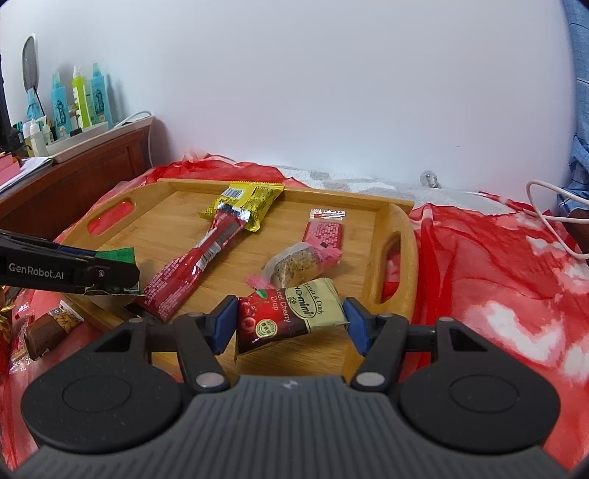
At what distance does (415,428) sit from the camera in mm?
40

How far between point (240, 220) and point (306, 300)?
15.7 cm

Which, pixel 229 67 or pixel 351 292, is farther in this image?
pixel 229 67

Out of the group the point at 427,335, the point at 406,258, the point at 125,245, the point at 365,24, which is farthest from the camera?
the point at 365,24

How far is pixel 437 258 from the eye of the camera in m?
0.231

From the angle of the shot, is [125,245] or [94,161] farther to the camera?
[94,161]

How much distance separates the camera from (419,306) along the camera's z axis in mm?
180

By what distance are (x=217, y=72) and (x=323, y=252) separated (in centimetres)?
50.7

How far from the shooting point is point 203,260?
225 millimetres

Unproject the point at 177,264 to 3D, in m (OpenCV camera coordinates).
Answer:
(-0.096, 0.024, 0.216)

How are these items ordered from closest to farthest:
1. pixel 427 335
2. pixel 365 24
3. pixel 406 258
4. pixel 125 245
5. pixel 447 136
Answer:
pixel 427 335 < pixel 406 258 < pixel 125 245 < pixel 365 24 < pixel 447 136

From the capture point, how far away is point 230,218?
0.273 m

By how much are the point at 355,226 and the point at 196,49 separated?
533 mm

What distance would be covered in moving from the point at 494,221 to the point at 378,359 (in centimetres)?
37.7

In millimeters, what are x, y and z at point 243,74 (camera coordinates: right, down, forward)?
(-99, -332, 489)

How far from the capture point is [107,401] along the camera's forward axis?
0.041m

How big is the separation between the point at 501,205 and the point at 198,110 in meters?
0.661

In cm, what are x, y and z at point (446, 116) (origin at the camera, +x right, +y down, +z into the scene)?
(27.7, -21.3, 40.2)

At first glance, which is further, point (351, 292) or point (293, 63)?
point (293, 63)

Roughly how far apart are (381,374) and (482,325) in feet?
0.565

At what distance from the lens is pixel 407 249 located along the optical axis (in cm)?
19.5

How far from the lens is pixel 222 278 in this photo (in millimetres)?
226

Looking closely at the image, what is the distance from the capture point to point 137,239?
0.940 ft
